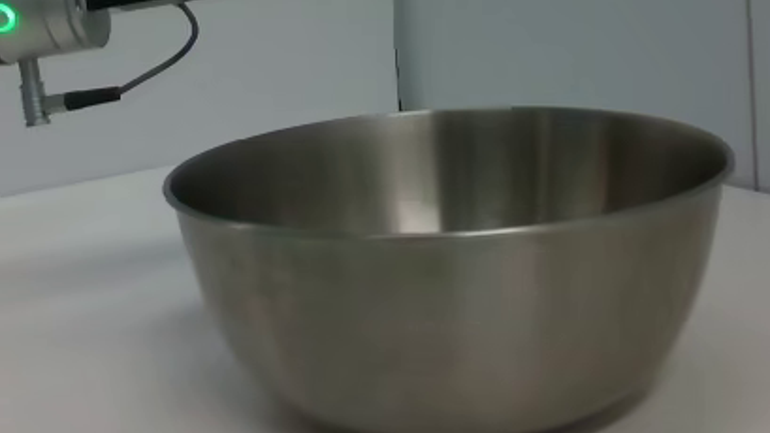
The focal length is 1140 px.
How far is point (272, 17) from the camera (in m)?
0.950
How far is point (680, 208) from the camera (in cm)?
37.2
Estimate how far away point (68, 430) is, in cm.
43.8
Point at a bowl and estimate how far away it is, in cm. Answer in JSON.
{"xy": [447, 264], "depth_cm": 34.9}
